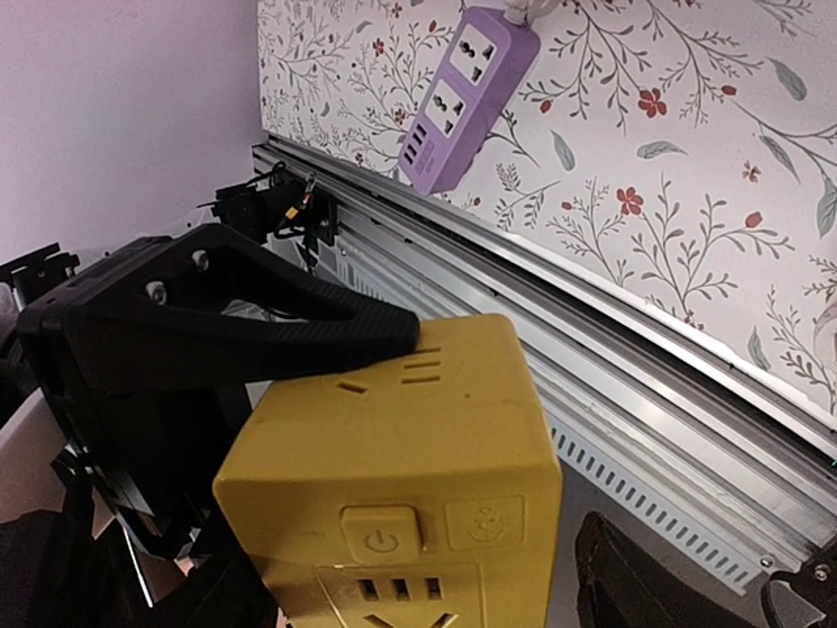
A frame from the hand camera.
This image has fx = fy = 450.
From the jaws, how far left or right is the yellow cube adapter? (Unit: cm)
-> left 0.6 cm
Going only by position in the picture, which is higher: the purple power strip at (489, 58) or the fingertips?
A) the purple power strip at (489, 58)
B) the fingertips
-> A
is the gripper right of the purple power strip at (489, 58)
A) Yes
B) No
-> B
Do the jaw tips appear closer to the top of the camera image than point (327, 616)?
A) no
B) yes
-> B
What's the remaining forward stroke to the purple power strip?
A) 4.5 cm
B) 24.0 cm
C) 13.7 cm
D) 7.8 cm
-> B
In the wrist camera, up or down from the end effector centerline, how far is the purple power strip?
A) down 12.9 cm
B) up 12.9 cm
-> B
